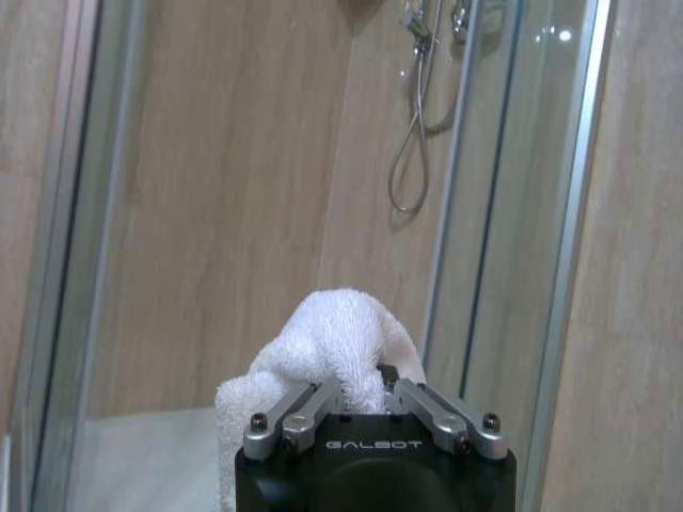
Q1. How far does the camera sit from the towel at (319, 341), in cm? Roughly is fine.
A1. Relative to the camera, the towel at (319, 341) sits at a depth of 18 centimeters.

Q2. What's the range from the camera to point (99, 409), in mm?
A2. From the lens, point (99, 409) is about 936 millimeters away.

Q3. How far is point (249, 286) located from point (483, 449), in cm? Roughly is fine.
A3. The segment joining point (249, 286) and point (483, 449) has a length of 115 centimeters.

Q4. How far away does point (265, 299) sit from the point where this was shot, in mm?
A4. From the viewpoint of this photo, point (265, 299) is 1241 millimeters away.

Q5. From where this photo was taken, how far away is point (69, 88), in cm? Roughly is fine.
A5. The distance from the camera to point (69, 88) is 81 centimeters.

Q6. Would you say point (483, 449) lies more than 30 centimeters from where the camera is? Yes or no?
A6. No.

